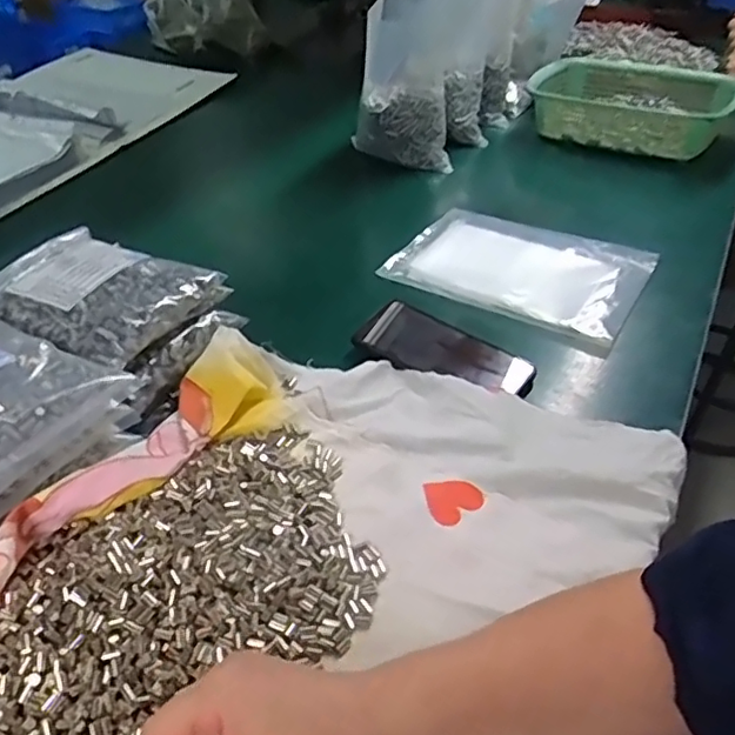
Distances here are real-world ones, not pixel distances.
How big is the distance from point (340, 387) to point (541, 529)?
0.211 meters

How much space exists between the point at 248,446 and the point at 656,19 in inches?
54.50

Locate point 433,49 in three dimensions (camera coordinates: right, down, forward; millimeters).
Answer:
(118, -570, 1215)

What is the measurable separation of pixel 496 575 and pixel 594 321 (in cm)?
30.6

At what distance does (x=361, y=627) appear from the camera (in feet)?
1.390

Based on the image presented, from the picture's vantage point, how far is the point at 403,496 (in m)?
0.511

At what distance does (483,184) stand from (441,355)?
1.821ft

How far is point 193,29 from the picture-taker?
1326mm

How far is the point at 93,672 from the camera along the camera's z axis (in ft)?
1.237

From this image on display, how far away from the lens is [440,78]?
0.981 metres

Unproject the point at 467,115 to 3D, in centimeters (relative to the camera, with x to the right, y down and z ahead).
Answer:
(15.2, -38.2, 102.7)

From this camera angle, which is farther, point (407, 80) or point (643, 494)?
point (407, 80)

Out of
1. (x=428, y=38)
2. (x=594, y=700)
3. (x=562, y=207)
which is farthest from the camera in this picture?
(x=428, y=38)

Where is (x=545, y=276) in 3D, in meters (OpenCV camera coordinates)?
(0.193, -0.098, 0.733)

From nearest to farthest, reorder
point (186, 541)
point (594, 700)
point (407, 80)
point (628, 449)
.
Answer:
point (594, 700) < point (186, 541) < point (628, 449) < point (407, 80)

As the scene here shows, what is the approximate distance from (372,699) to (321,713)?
0.024 meters

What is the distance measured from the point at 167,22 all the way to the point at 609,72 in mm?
864

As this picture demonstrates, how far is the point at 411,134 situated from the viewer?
3.145 ft

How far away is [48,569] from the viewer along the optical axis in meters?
0.419

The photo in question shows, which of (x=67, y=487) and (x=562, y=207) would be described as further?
(x=562, y=207)

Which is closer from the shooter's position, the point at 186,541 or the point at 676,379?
the point at 186,541

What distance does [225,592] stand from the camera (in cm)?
42.1

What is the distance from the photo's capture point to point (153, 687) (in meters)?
0.381
